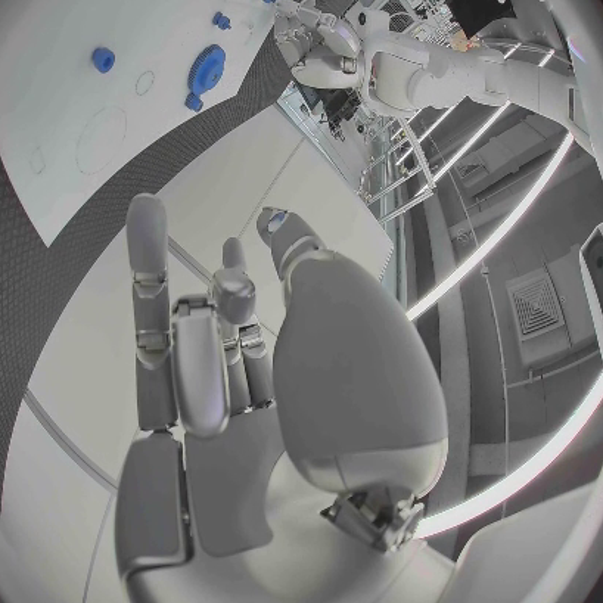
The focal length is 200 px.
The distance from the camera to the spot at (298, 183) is 1.4 meters.
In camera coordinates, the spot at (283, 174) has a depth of 1.4 meters.
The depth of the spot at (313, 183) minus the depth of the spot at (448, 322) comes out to -0.8 meters.
